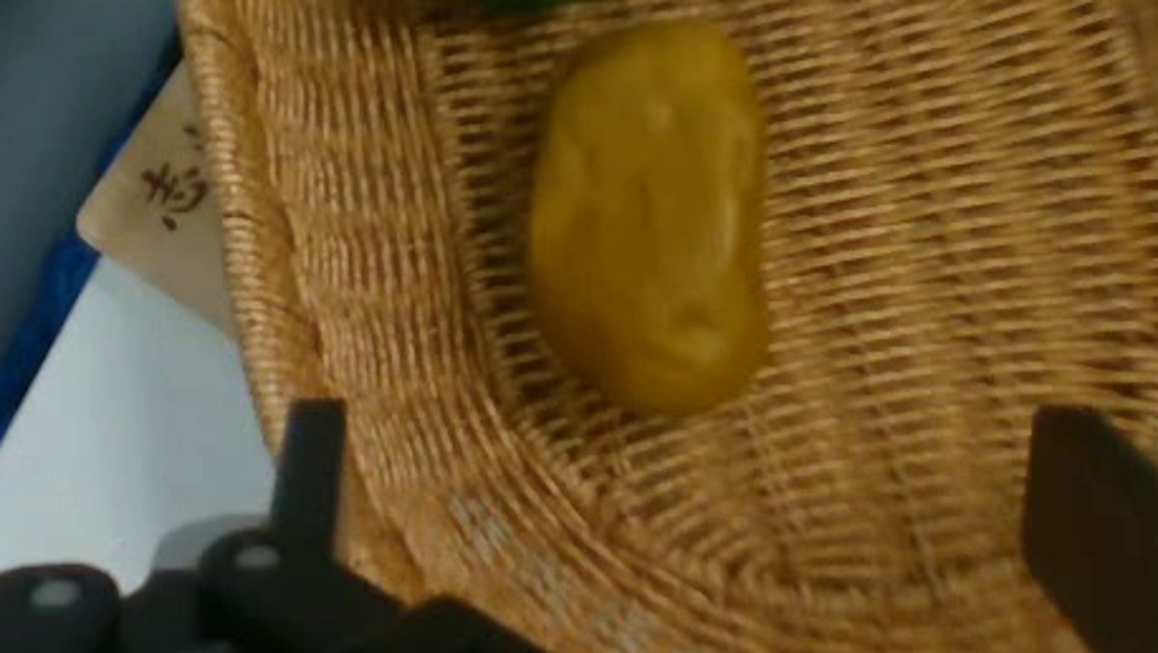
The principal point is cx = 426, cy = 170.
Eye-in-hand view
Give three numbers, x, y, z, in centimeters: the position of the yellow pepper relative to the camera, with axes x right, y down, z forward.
[5.1, 0.5, 35.2]
